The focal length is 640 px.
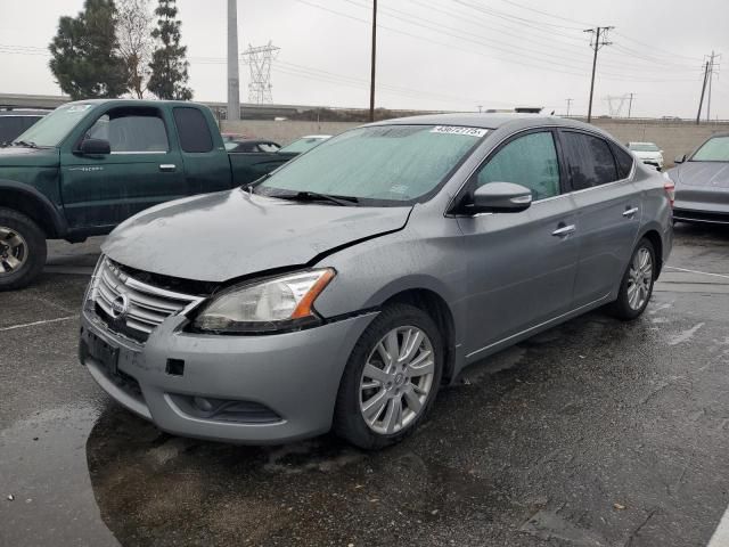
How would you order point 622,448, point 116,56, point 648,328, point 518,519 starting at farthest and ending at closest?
point 116,56, point 648,328, point 622,448, point 518,519

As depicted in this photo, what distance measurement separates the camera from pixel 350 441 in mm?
2979

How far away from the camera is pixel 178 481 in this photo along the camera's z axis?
284 cm

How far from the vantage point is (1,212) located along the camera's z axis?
5.92 meters

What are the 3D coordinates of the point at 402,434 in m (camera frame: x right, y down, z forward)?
(0.19, 0.80, 3.15)

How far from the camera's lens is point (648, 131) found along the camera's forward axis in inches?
2037

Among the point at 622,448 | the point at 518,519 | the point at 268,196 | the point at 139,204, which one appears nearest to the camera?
the point at 518,519

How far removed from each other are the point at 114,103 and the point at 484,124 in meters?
4.35

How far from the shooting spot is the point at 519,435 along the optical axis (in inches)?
130

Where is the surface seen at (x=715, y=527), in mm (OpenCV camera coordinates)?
(1410, 1017, 2549)

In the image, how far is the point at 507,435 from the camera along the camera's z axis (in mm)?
3312

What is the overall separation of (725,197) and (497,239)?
7267mm

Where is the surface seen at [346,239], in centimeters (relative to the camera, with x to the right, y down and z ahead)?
(-8, -15, 288)

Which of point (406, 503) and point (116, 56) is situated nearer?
point (406, 503)

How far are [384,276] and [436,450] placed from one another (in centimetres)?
94

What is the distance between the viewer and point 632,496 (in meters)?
2.76

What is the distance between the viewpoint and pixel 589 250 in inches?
169

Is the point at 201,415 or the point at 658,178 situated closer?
the point at 201,415

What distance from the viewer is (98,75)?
43.4m

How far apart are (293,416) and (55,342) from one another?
2751mm

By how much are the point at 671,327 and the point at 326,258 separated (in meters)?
3.66

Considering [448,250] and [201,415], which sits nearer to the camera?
[201,415]

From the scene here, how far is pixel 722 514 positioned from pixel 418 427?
4.62ft
